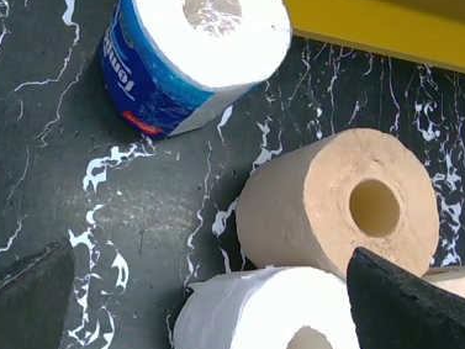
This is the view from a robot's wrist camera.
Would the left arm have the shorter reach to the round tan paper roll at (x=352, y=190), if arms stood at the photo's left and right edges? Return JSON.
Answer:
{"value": "no"}
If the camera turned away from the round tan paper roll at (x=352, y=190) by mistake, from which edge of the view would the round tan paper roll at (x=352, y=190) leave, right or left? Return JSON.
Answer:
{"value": "right"}
